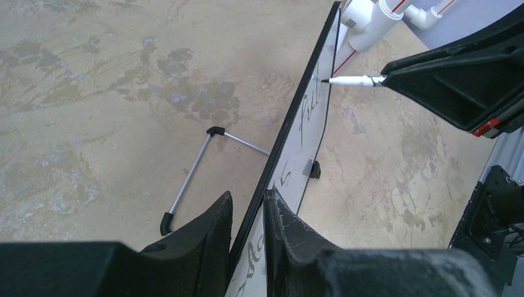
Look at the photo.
Question: Hit the marker located at x=366, y=80 from its left side, as seen in the image: would it move toward the picture's middle?
Answer: No.

Question: Which statement about distance from the camera is false: the marker located at x=366, y=80 is nearer or the thin metal leg located at x=245, y=142 is nearer?
Answer: The thin metal leg is nearer.

Question: If the thin metal leg located at x=245, y=142 had been mistakenly moved to exactly where the marker located at x=366, y=80 is, which way would it need to go back in the image, right or left?
Answer: Left.

